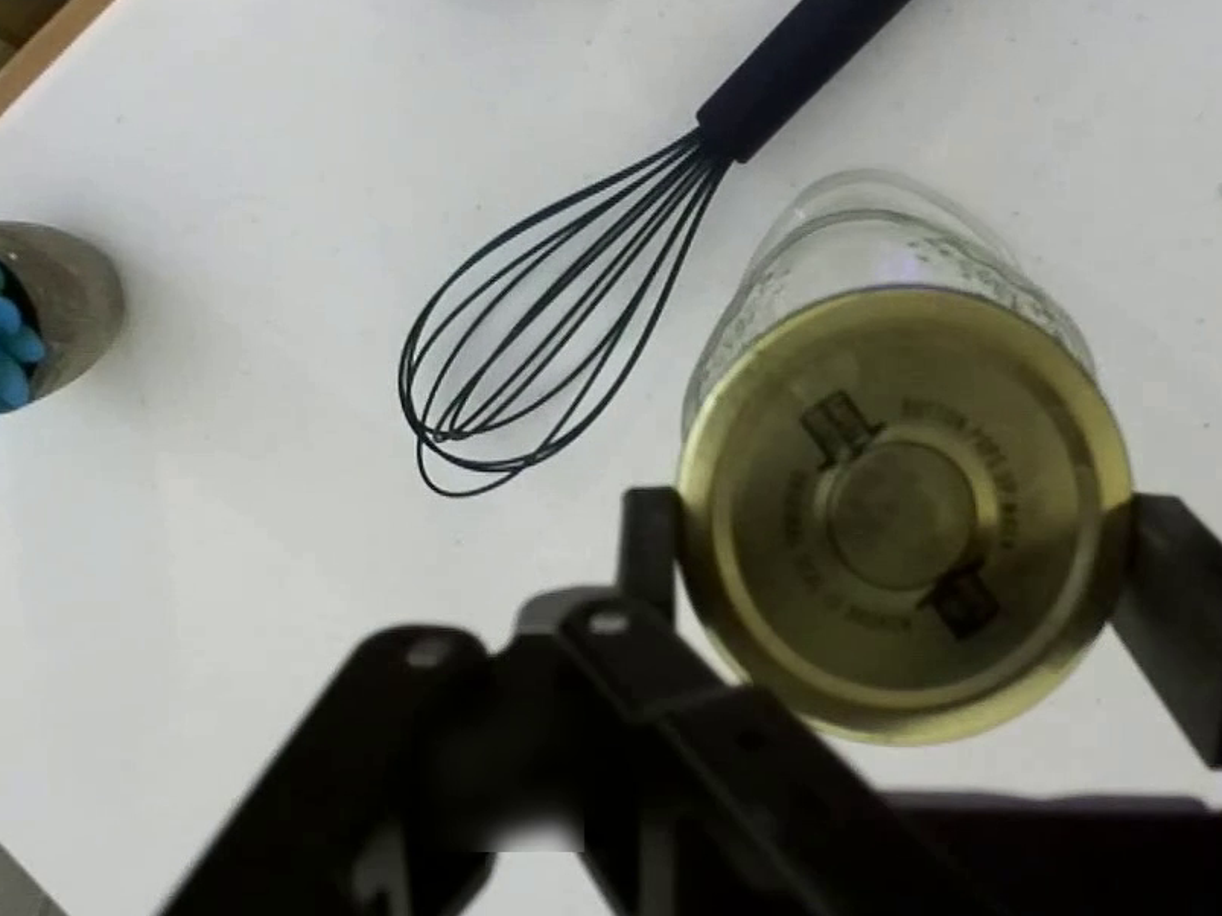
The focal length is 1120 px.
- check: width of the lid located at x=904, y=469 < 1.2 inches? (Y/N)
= N
